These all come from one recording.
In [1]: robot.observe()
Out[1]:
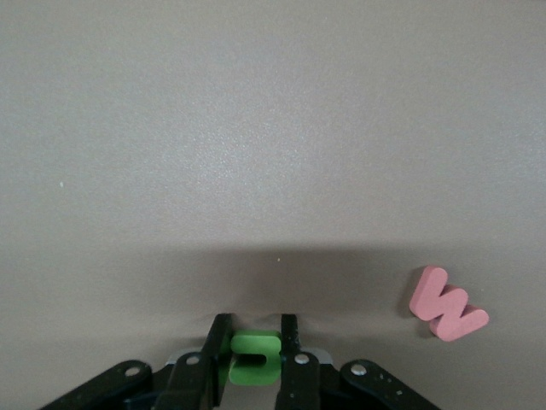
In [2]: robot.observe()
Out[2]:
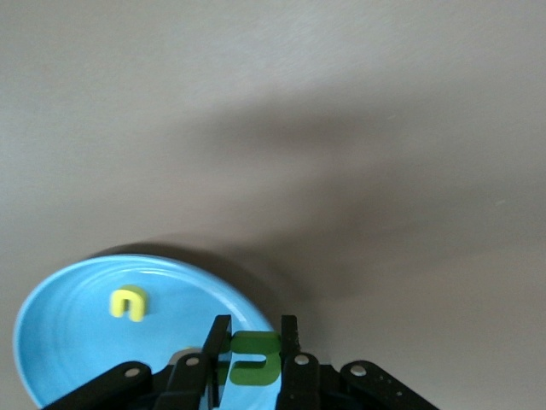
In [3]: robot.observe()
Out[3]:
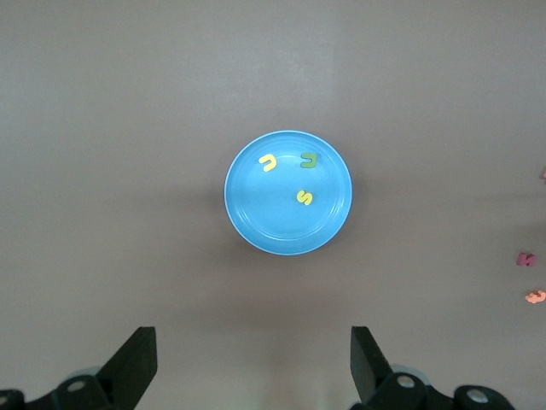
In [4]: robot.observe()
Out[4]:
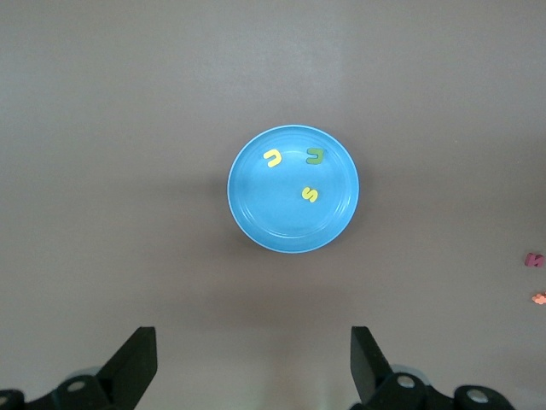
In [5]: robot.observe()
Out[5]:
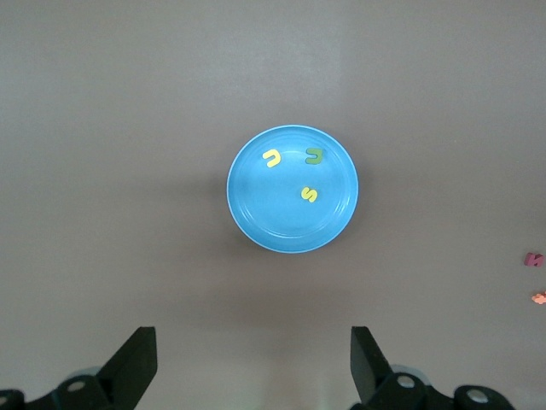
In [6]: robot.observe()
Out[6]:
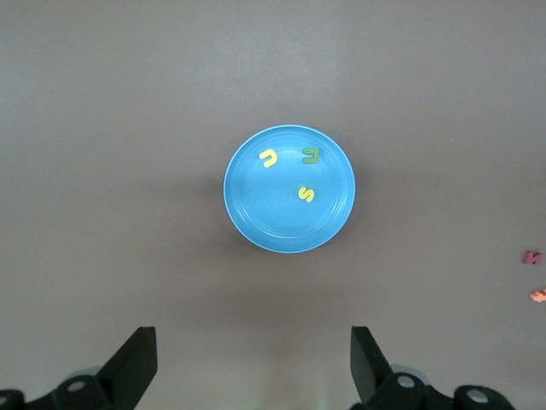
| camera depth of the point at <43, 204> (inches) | 20.6 |
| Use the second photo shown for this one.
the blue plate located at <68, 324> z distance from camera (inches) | 9.7 |
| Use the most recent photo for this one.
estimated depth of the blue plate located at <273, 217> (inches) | 20.7 |
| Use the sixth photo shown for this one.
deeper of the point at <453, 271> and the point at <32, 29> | point at <453, 271> |
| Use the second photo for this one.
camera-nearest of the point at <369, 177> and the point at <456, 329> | point at <369, 177> |
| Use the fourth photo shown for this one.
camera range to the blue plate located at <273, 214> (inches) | 20.7 |
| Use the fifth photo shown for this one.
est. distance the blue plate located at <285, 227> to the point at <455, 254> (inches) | 11.6 |
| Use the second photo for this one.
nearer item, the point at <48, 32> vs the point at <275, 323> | point at <48, 32> |
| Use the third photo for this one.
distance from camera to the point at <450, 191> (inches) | 21.2 |
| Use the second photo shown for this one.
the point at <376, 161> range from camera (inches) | 7.8 |
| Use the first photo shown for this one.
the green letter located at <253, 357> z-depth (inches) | 6.2 |
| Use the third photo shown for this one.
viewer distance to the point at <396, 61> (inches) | 19.2 |
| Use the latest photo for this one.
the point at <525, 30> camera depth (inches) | 18.2 |
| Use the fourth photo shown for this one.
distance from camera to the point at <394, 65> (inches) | 18.6 |
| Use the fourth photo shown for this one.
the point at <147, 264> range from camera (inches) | 21.8 |
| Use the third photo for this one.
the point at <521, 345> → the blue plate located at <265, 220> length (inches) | 21.2 |
